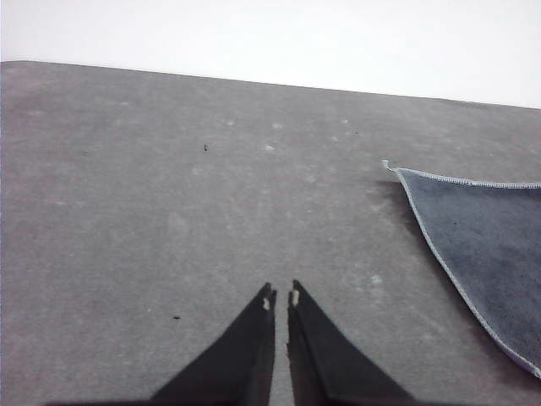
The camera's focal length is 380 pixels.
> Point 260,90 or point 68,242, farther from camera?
point 260,90
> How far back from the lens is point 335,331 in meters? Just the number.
0.093
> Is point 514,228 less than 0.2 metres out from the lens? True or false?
False
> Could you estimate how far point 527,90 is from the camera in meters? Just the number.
0.777
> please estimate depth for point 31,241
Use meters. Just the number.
0.288
